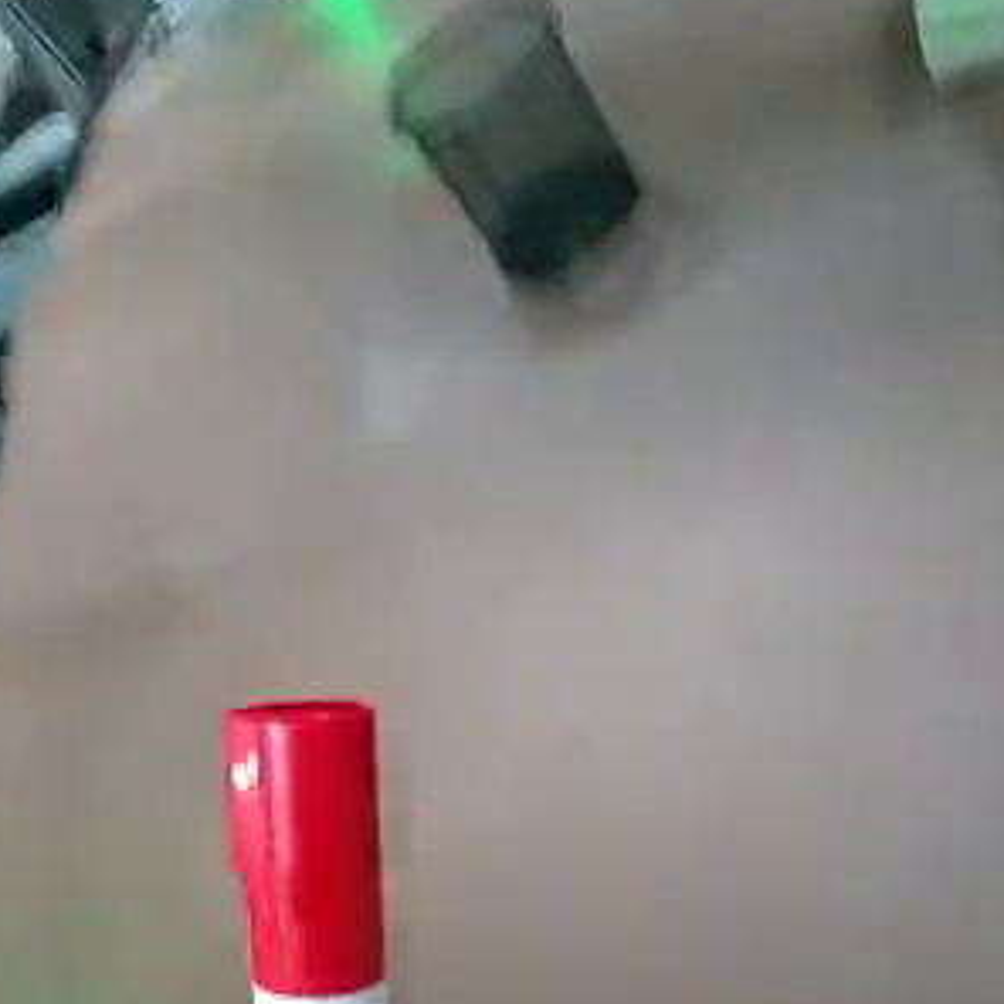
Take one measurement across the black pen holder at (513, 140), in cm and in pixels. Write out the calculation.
True size: about 7.8 cm
Edge pixels: (446, 187), (584, 83)
Size in the image = sqrt((584 - 446)^2 + (187 - 83)^2) = 173 px
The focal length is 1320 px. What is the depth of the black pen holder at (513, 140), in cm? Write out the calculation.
Distance from the camera = focal length * true size / size in the image = 1320 * 7.8 / 173 = 59.5 cm
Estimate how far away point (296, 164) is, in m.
0.86
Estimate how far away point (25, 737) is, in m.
0.69
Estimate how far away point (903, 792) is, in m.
0.41
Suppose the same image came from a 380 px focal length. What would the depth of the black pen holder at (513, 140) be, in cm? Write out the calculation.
Distance from the camera = focal length * true size / size in the image = 380 * 7.8 / 173 = 17.1 cm
